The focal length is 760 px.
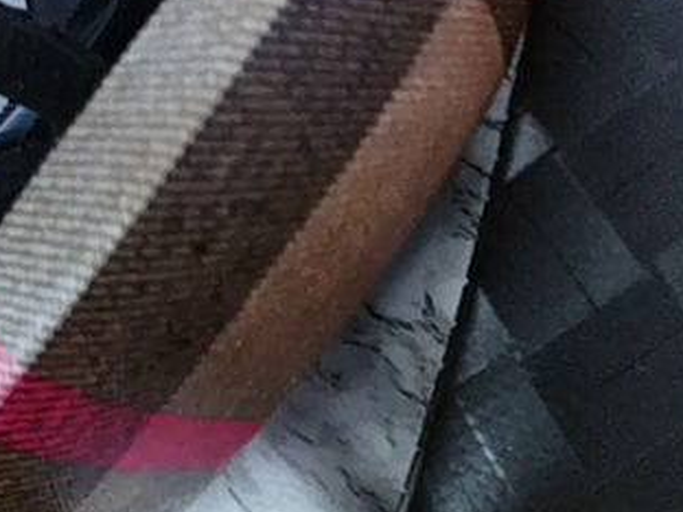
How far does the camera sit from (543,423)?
9.1 centimetres

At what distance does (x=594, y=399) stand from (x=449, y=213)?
55 millimetres

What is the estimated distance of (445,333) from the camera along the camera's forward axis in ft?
0.440

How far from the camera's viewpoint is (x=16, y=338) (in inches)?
2.48

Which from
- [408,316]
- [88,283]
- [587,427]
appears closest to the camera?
[88,283]

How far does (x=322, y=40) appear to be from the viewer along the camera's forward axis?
0.221 feet

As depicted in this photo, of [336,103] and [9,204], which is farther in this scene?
[9,204]

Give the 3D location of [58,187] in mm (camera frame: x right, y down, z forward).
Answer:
(-26, -6, 65)

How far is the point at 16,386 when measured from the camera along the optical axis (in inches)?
2.48

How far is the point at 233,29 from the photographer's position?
0.063 m

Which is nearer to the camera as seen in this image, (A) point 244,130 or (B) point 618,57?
(A) point 244,130

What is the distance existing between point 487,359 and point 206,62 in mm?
53

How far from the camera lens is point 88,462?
3.01 inches

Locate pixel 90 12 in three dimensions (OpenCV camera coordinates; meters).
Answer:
(-0.044, -0.044, 0.124)

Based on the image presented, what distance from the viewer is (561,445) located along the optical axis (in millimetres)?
89

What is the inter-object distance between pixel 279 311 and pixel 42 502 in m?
0.034

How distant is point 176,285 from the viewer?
69 millimetres

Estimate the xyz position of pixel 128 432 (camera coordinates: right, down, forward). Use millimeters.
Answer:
(-22, 19, 78)

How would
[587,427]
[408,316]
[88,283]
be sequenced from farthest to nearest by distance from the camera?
[408,316]
[587,427]
[88,283]

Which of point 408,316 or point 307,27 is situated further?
point 408,316

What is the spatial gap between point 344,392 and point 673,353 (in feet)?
0.213

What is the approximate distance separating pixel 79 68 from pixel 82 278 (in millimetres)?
43

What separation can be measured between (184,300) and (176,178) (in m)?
0.013
